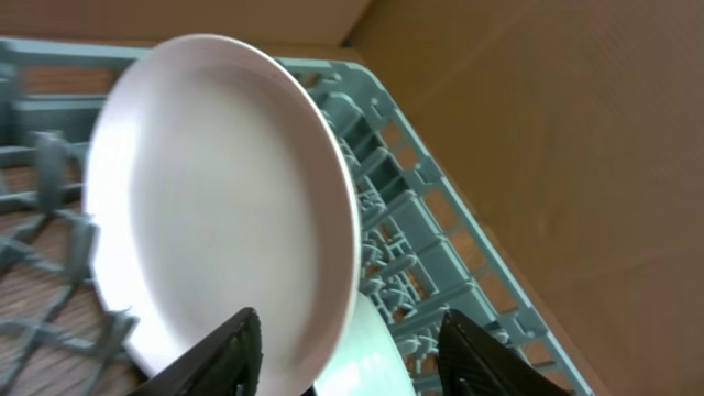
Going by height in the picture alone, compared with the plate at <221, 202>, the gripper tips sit lower.
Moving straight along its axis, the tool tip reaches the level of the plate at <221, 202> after 0.099 m.
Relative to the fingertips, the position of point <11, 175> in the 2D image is higher.
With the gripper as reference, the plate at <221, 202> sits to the left.
